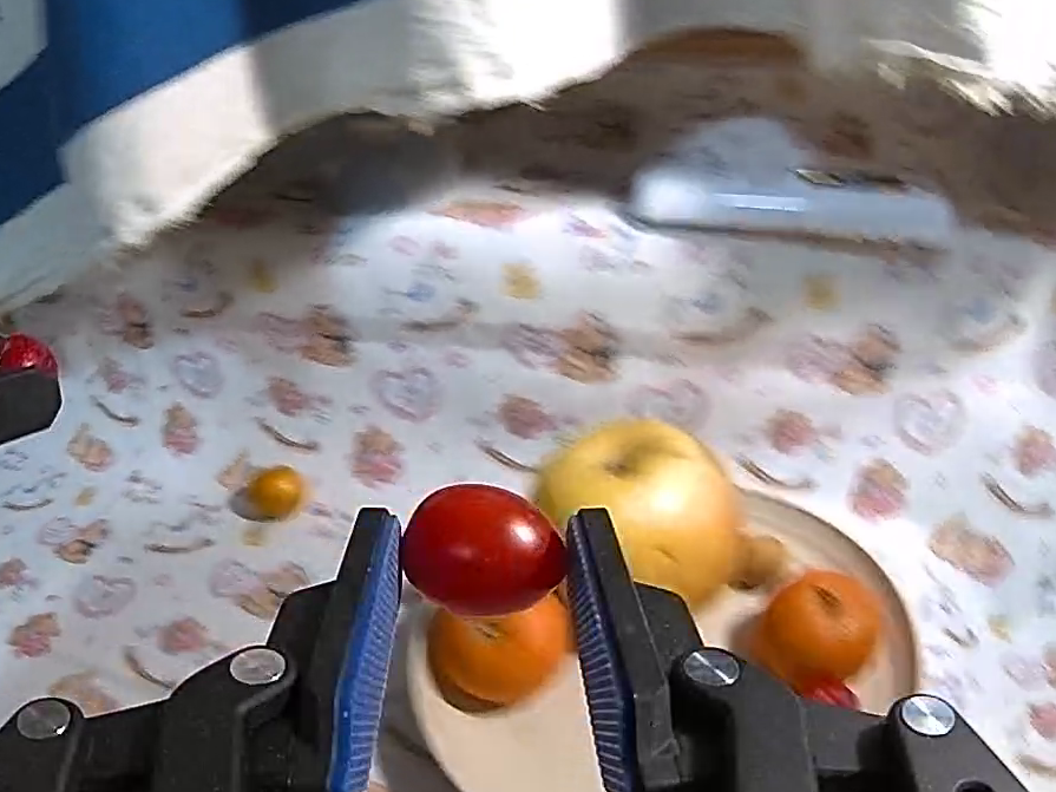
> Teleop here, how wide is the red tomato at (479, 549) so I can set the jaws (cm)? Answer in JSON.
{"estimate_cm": 2.6}
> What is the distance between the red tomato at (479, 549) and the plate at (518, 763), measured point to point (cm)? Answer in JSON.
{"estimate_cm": 16.1}
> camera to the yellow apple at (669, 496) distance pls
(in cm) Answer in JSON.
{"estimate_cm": 25.0}
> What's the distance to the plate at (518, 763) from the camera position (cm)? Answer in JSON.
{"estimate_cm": 22.9}
